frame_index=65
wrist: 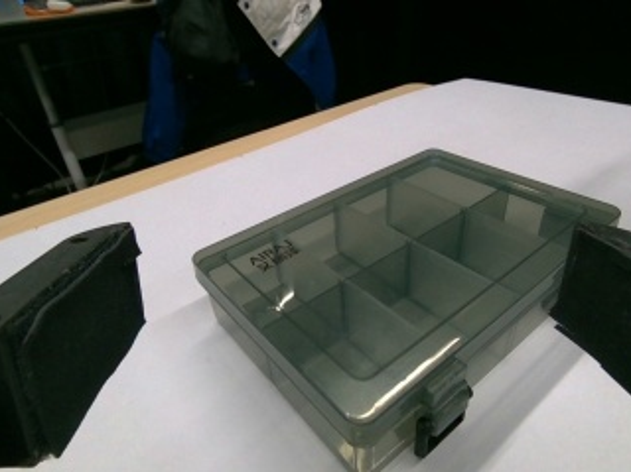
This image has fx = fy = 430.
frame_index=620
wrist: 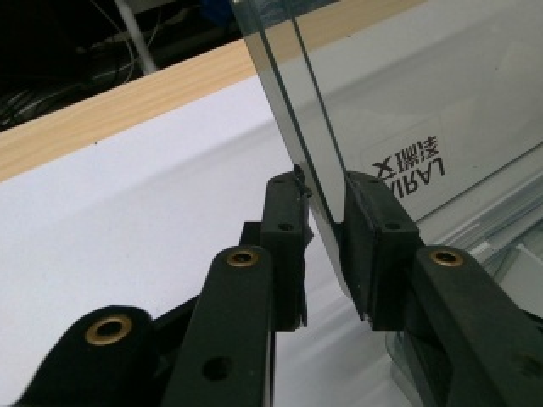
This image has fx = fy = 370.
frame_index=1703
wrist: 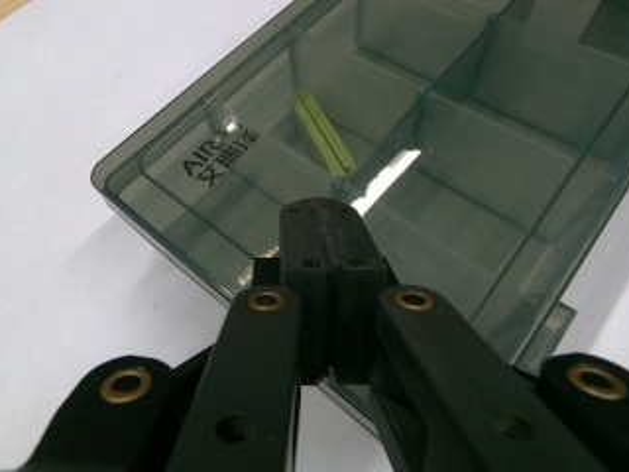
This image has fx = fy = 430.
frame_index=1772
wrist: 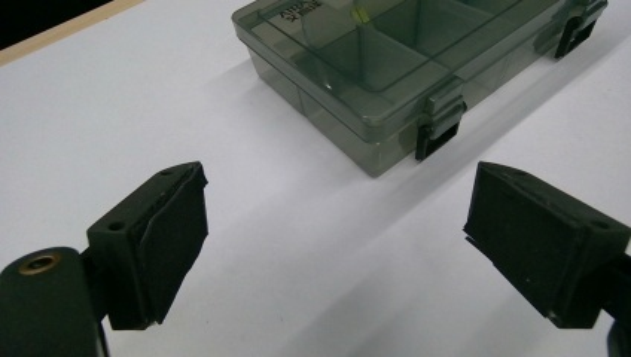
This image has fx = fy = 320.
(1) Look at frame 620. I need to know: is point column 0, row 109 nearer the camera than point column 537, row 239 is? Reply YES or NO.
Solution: NO
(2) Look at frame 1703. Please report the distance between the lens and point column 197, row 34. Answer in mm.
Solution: 238 mm
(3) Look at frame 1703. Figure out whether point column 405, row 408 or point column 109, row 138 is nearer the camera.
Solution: point column 405, row 408
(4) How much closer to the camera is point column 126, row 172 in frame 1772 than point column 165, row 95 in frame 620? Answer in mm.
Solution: 103 mm
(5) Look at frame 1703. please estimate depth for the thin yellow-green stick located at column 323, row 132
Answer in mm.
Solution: 180 mm
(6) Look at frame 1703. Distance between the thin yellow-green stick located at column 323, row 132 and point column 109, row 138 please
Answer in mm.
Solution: 108 mm
